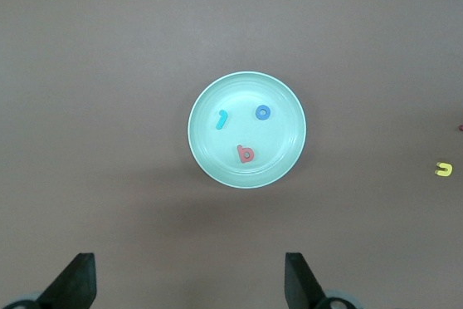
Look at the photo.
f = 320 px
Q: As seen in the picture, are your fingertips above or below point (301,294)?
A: above
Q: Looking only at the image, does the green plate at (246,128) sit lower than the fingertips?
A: no
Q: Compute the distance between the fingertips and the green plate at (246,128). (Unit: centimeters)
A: 40.5 centimeters
